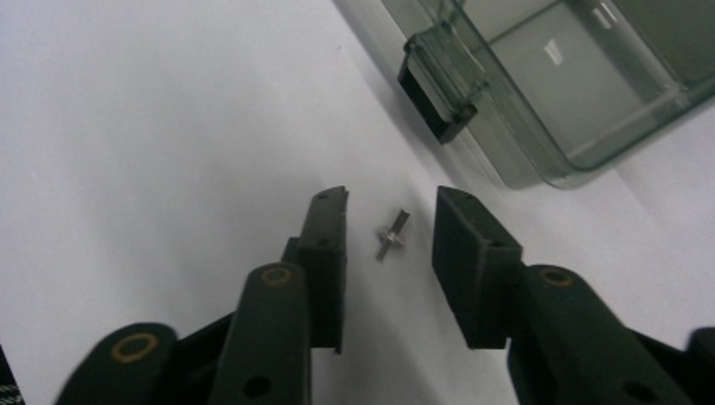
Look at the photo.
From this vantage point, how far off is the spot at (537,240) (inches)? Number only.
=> 4.6
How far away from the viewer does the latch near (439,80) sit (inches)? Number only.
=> 3.7
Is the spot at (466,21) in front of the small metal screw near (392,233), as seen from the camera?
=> Yes.
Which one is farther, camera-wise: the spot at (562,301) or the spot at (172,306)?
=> spot at (172,306)
